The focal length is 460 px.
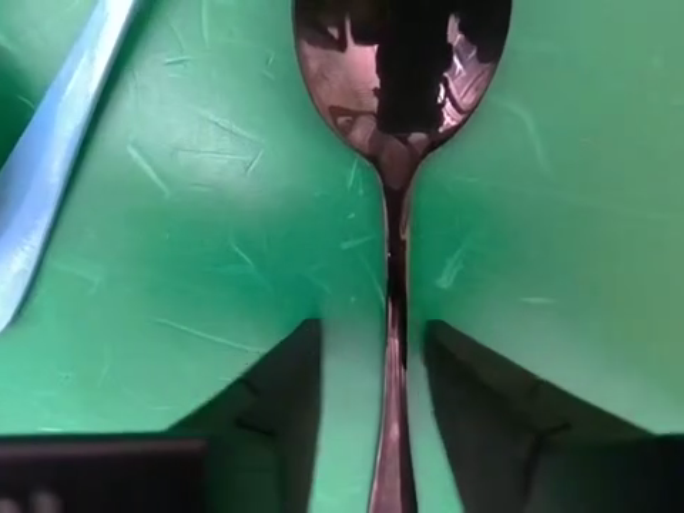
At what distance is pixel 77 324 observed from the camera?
0.10 m

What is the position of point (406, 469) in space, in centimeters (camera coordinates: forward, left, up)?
(10.9, -1.5, -5.1)

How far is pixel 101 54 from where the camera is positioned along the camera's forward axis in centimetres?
8.9

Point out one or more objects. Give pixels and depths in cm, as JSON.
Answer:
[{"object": "dark metal spoon", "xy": [398, 171], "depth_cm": 9.2}]

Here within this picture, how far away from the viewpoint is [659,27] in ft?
0.29

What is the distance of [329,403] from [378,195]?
0.169ft

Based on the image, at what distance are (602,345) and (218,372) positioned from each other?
0.09 m

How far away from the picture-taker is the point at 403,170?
92mm

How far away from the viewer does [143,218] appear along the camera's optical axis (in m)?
0.10

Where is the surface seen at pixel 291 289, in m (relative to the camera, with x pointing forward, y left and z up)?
(0.103, 0.011, -0.008)

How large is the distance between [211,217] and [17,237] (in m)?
0.04

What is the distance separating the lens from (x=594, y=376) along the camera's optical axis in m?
0.11

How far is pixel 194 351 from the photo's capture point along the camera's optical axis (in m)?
0.11

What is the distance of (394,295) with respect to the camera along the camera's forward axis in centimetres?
10.2

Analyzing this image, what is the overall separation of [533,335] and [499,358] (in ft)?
0.08
